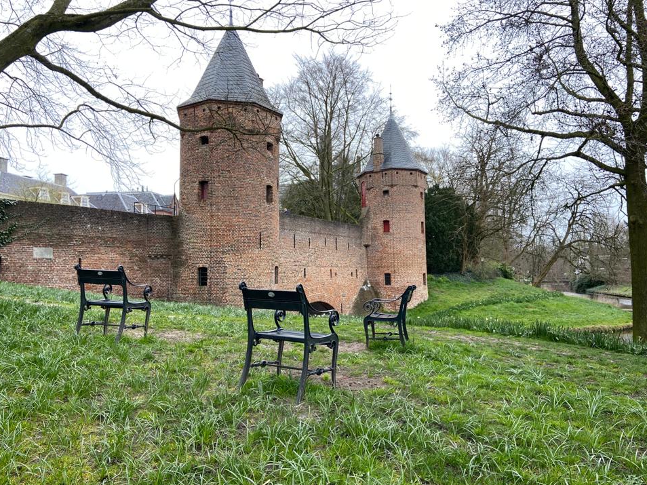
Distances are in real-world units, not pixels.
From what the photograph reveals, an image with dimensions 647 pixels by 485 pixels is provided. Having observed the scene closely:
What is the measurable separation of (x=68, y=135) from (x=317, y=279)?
51.8ft

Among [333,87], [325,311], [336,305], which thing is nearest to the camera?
[325,311]

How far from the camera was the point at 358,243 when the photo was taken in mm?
25678

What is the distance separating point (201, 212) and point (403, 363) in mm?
12240

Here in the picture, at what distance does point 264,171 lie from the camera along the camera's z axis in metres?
16.5

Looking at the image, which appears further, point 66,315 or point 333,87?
point 333,87

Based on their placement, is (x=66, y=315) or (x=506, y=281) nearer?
(x=66, y=315)

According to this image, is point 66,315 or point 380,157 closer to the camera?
point 66,315

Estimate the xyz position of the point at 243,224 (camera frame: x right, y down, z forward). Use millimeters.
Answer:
(-2720, -622, 15851)

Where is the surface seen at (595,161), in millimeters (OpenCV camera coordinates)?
(5172, -1552, 8986)

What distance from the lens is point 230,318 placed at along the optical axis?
8596 mm

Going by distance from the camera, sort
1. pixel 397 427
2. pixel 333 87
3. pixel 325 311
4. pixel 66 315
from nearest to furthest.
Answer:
1. pixel 397 427
2. pixel 325 311
3. pixel 66 315
4. pixel 333 87

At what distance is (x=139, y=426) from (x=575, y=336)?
298 inches

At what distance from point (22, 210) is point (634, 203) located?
14271mm

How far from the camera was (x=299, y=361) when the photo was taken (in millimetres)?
4781

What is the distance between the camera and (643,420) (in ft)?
10.6

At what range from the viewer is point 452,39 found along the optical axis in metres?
8.70

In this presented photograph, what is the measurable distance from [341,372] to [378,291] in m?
21.8

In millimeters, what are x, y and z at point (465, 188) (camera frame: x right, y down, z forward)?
(9407, -3555, 31179)

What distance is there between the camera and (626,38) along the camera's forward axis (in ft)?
25.8

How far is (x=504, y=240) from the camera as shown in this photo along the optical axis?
964 inches

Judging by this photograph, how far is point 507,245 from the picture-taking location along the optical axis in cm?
3136

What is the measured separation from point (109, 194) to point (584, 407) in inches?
1538
